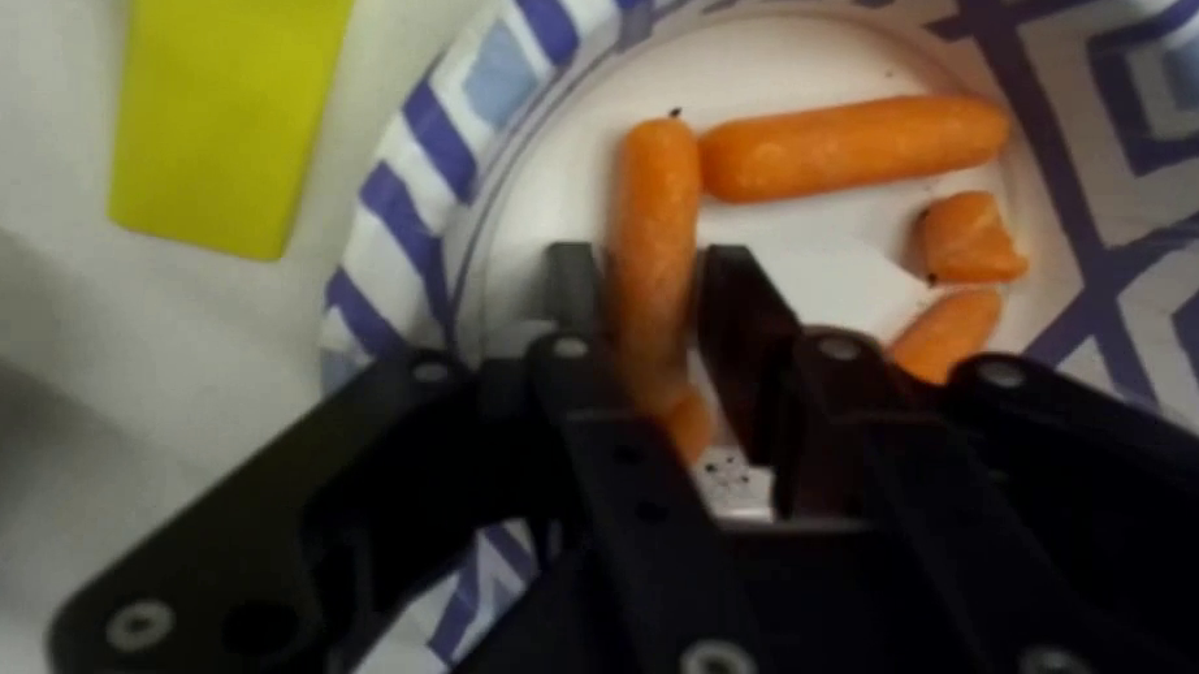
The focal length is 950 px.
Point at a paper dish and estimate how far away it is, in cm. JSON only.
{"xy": [1158, 38], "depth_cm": 13.4}
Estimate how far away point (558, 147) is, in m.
0.161
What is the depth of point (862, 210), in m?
0.170
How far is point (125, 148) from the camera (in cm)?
14.8
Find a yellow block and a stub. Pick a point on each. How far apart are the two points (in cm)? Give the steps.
Yellow block: pixel (241, 50), depth ≈ 13.9 cm
Stub: pixel (972, 240), depth ≈ 16.6 cm
Offset in the image plane ≈ 12.4 cm
Depth offset = 16.6 - 13.9 = 2.7 cm
Straight-line distance = sqrt(offset in the image plane^2 + depth offset^2) = sqrt(12.4^2 + 2.7^2) = 12.7 cm
